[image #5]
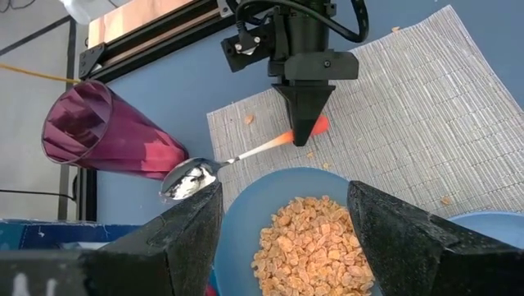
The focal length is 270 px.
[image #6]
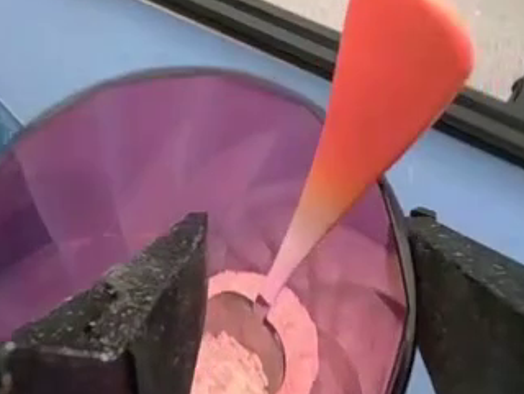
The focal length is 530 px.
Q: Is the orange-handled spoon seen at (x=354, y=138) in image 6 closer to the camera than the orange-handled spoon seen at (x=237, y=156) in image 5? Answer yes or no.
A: Yes.
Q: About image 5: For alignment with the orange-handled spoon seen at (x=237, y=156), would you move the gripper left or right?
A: Left.
